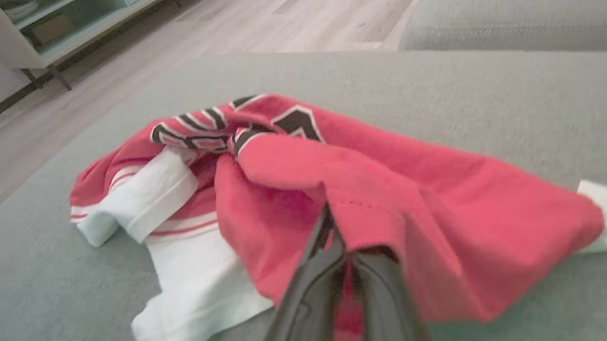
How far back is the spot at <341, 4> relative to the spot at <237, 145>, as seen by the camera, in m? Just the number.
1.385
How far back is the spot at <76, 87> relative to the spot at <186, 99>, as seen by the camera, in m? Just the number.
1.383
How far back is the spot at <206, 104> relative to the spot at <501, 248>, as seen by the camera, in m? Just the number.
0.285
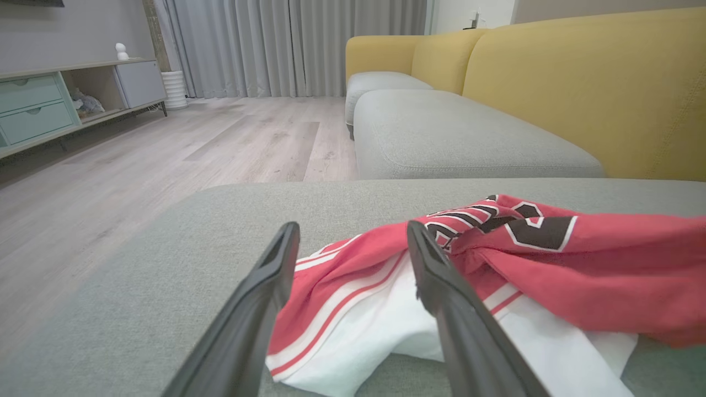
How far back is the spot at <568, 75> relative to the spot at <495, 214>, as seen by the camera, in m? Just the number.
0.571
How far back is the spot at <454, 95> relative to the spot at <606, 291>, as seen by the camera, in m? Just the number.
1.168
